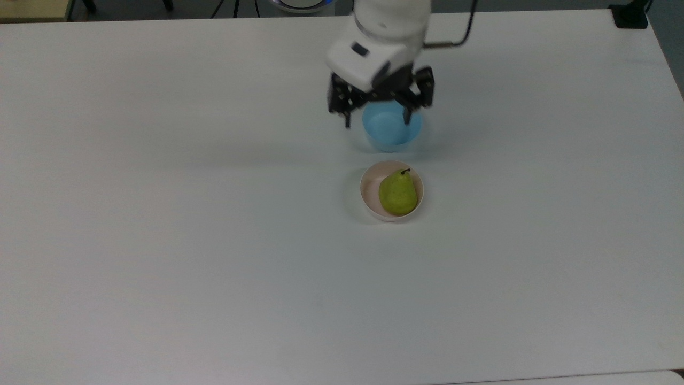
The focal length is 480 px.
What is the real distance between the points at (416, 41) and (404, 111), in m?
0.192
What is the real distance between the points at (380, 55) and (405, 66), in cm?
6.6
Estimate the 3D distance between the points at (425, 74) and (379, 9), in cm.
17.1
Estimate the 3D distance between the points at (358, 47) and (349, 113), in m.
0.165
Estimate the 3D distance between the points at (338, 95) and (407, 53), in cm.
13.4
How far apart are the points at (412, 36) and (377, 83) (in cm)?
8.9
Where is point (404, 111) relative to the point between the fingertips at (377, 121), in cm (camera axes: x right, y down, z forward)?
4.2, -1.4, -0.9
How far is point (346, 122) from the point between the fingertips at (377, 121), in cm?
5.1
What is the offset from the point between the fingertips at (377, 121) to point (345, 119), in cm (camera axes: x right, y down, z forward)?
-4.9, 0.0, -2.1
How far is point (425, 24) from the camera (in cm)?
54.0
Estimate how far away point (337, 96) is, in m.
0.663
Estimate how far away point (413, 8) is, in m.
0.505
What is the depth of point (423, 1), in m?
0.502
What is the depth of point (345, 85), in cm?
65.7
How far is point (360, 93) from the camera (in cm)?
66.3
